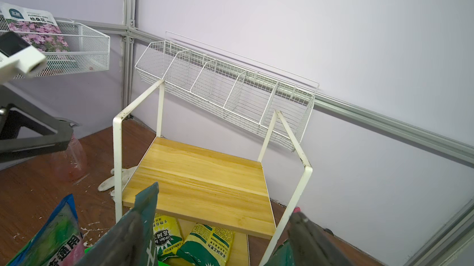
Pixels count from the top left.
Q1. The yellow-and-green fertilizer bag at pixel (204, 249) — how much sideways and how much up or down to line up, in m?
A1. 0.024 metres to the left, 0.356 metres down.

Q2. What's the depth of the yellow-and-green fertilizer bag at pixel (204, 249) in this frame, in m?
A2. About 0.430 metres.

